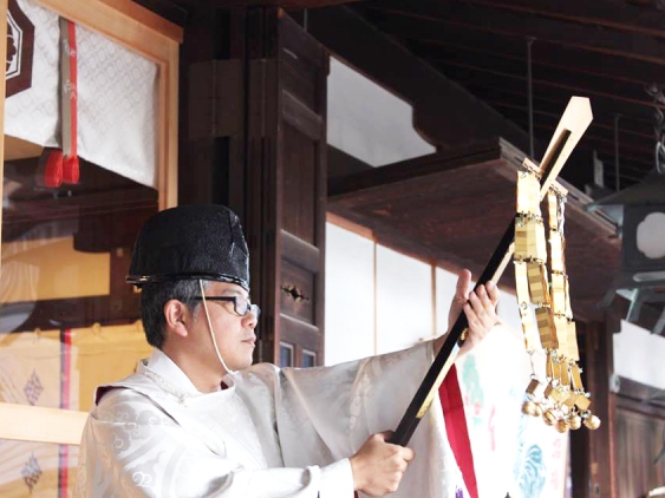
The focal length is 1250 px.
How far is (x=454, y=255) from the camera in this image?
779cm

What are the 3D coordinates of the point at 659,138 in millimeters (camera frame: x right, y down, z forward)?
(1720, -581, 6572)

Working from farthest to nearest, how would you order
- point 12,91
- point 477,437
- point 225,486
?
point 477,437 → point 12,91 → point 225,486

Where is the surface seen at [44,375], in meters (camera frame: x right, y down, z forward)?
(-1.06, 0.47, 4.62)

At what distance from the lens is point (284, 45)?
17.4ft

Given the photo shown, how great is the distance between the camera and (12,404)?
4320 millimetres

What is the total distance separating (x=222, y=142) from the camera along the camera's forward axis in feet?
17.2

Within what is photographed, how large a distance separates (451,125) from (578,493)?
12.4ft

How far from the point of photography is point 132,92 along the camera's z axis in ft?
16.5

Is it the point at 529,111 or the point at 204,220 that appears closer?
the point at 204,220

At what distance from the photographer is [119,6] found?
193 inches

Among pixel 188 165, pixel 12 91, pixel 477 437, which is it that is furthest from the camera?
pixel 477 437

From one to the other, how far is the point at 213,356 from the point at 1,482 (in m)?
1.27

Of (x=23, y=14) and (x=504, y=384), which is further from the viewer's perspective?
(x=504, y=384)

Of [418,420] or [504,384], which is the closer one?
[418,420]

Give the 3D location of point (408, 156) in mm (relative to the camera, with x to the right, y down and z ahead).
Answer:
(437, -536, 7229)

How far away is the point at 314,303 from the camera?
18.1 ft

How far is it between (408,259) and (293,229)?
7.25ft

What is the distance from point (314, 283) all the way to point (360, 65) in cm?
157

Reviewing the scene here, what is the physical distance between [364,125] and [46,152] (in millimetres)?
2500

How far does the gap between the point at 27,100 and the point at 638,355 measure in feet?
25.4

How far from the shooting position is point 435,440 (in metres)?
3.50

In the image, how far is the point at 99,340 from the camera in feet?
16.3
